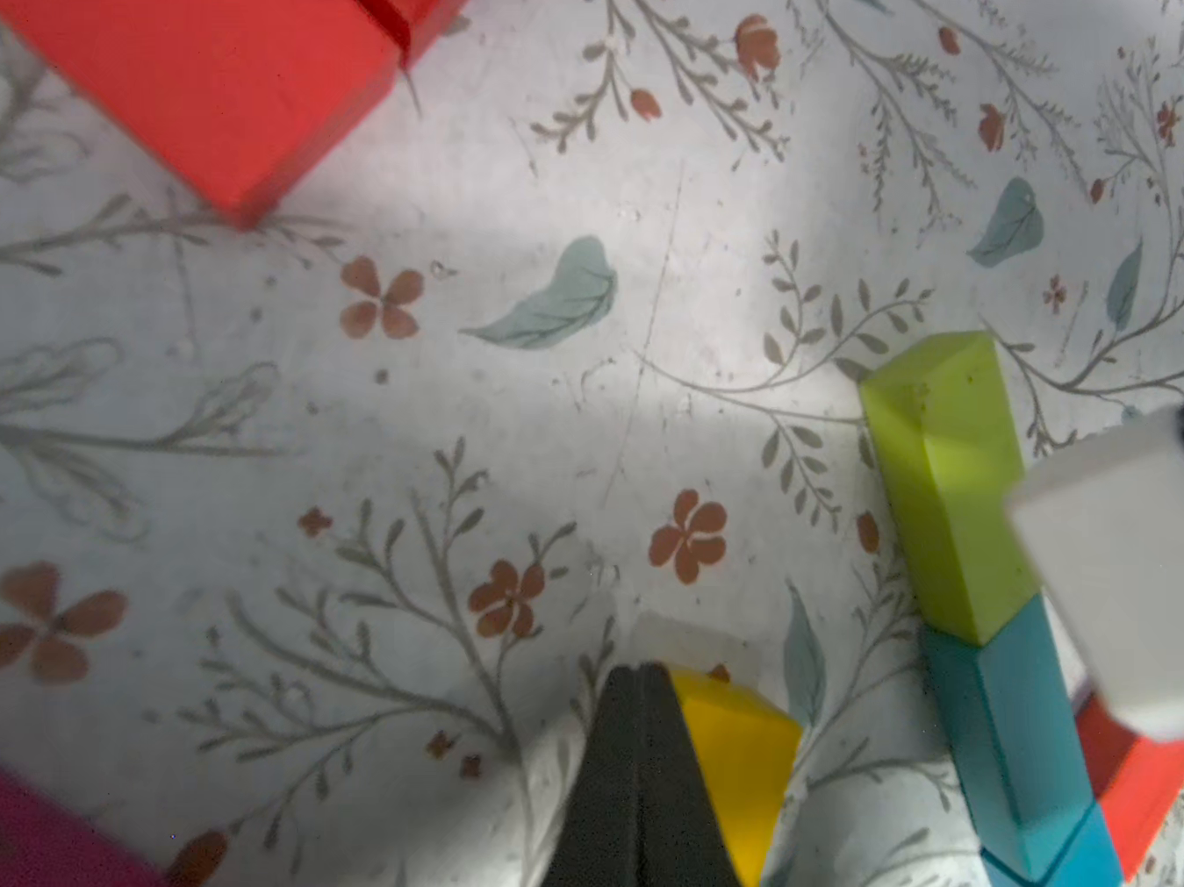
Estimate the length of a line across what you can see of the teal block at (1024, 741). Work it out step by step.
True size: about 3.1 cm
Edges: (954, 760), (1075, 728)
Size in the image = sqrt((1075 - 954)^2 + (760 - 728)^2) = 125 px
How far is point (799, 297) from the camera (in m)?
0.125
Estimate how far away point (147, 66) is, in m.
0.064
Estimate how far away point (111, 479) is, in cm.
7.5
